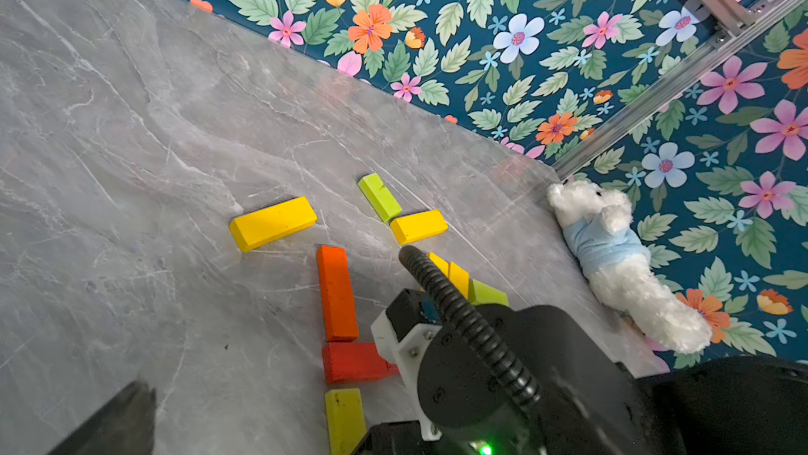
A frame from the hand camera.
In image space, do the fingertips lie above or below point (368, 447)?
above
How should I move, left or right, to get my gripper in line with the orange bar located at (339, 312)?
left
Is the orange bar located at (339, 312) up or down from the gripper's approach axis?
down
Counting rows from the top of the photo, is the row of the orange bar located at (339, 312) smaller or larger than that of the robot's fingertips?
smaller
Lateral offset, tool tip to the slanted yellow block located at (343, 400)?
left by 0.8 cm
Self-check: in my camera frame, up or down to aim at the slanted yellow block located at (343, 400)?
down
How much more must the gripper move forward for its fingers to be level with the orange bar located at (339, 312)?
22.0 cm
